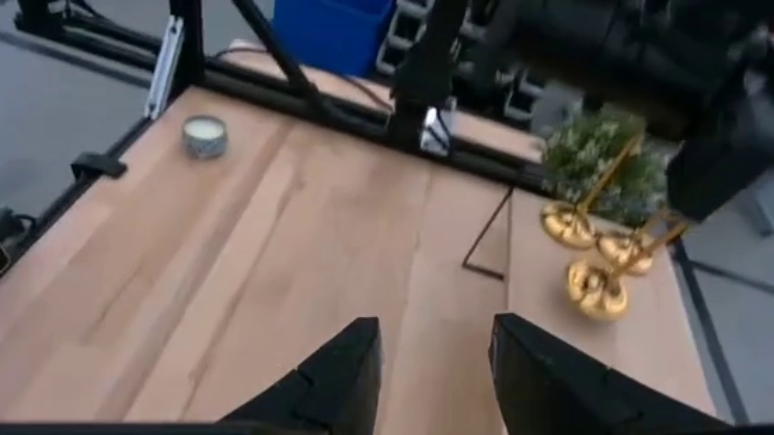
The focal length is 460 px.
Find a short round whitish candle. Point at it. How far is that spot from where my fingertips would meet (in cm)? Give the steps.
Where the fingertips would meet: pixel (434, 330), depth ≈ 10.9 cm
Short round whitish candle: pixel (205, 131), depth ≈ 63.5 cm
Ahead = object depth − fingertip depth = 63.5 − 10.9 = 52.6 cm
Right of the fingertips ≈ -27.0 cm
Down from the fingertips ≈ -18.9 cm
Distance = √(ahead² + right² + down²) = √(52.6² + (-27.0)² + (-18.9)²) = 62.1 cm
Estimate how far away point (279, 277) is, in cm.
55.4
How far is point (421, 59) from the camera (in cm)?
65.4
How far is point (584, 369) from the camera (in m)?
0.073
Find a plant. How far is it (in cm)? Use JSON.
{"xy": [588, 142], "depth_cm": 59.9}
